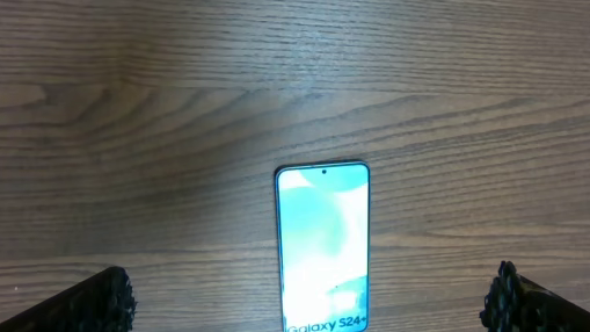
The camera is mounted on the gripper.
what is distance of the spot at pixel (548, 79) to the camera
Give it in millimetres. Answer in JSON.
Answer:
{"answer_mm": 313}
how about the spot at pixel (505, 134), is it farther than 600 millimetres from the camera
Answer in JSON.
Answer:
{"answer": false}
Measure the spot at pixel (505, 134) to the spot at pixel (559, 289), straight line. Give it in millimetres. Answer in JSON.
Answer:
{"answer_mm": 189}
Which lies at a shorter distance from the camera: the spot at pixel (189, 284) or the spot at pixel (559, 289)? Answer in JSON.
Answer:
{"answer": "spot at pixel (189, 284)"}
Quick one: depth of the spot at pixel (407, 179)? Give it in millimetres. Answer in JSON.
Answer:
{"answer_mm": 314}
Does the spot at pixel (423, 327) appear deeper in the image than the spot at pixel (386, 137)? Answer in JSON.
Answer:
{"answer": true}
